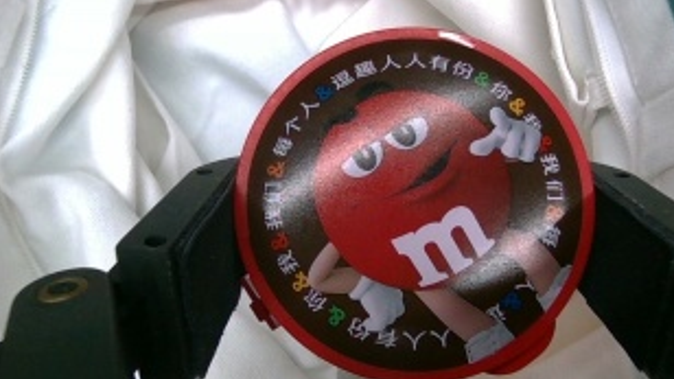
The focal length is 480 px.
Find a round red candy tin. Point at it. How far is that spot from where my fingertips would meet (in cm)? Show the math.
Where the fingertips would meet: at (418, 199), depth ≈ 11.2 cm
Round red candy tin: at (412, 198), depth ≈ 7.7 cm
Ahead = object depth - fingertip depth = 7.7 - 11.2 = -3.5 cm
Right of the fingertips ≈ -0.4 cm
Down from the fingertips ≈ -0.1 cm
Total distance = √(ahead² + right² + down²) = √((-3.5)² + (-0.4)² + (-0.1)²) = 3.5 cm
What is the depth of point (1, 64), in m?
0.159
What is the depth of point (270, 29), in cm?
22.2
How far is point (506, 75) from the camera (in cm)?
7.7
